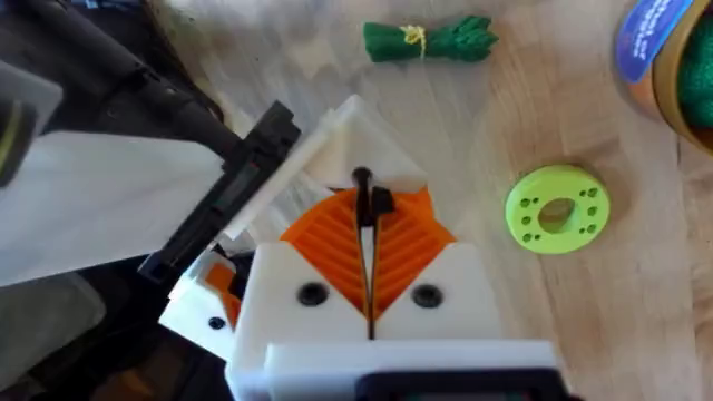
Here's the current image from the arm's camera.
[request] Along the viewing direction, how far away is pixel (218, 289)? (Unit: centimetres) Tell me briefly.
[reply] 23.7 cm or so.
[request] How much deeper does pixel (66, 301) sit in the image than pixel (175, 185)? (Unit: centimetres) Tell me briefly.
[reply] The gap is 84.5 cm.
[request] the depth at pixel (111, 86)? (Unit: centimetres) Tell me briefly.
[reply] I'd estimate 18.5 cm.
